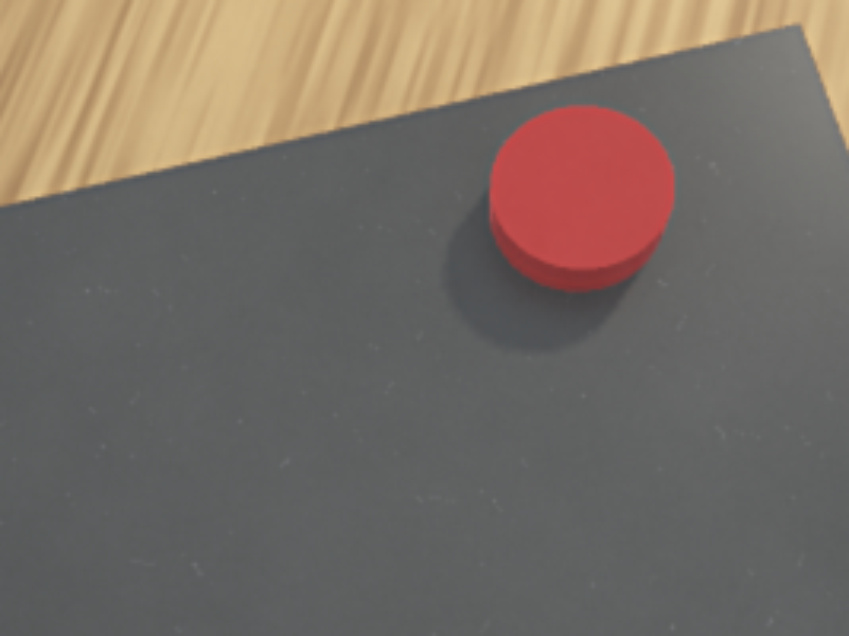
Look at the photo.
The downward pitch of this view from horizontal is 68°.
